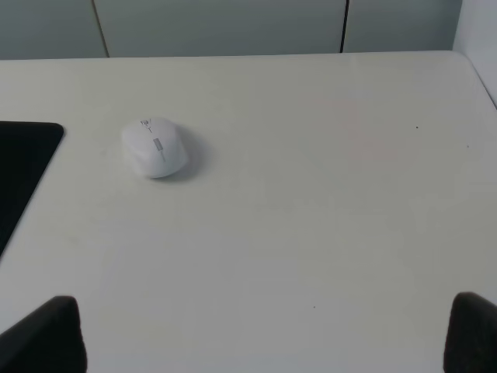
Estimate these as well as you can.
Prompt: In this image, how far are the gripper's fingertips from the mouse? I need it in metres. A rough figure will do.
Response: Around 0.37 m.

